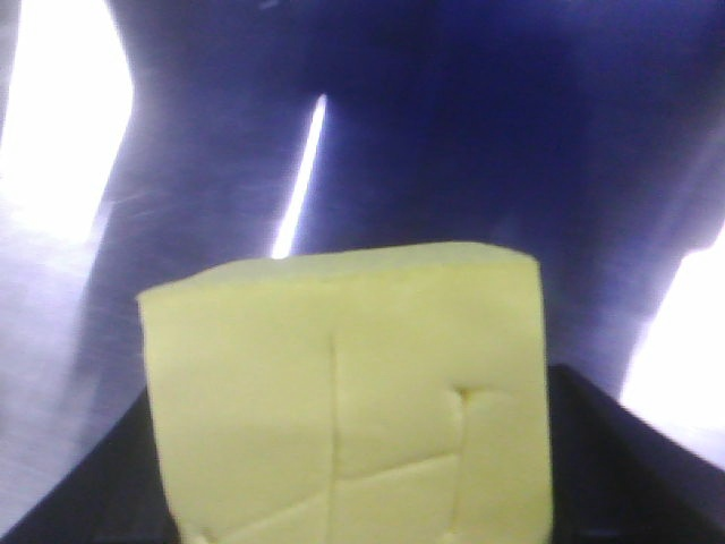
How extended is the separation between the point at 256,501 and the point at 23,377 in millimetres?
163

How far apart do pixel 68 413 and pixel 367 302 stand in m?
0.168

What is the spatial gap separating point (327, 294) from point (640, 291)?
16.7 centimetres

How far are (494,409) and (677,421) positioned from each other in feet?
0.514

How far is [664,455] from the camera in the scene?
0.260 feet

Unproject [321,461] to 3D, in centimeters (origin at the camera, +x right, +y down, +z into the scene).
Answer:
(-0.6, 2.9, 7.8)

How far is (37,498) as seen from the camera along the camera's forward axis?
201 mm

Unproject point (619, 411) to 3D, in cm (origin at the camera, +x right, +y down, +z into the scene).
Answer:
(4.2, 2.6, 9.3)

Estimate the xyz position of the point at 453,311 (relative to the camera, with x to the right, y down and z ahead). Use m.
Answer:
(0.013, 0.009, 0.082)

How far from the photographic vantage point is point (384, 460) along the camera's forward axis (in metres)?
0.079

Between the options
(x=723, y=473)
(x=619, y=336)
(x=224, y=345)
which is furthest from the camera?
(x=619, y=336)

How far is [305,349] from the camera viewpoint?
0.078 metres

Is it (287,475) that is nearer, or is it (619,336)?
(287,475)

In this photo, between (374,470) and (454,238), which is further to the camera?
(454,238)

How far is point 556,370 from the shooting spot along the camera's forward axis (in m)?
0.110

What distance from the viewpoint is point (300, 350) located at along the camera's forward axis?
78mm

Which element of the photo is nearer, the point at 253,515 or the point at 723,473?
the point at 253,515

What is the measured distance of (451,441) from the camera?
0.267ft

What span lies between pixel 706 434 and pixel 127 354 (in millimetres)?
209

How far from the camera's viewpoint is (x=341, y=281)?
0.080 metres

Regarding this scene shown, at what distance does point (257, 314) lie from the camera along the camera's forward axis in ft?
0.257

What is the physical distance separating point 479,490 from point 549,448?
0.014 m

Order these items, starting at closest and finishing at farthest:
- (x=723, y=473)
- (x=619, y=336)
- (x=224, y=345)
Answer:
(x=224, y=345)
(x=723, y=473)
(x=619, y=336)
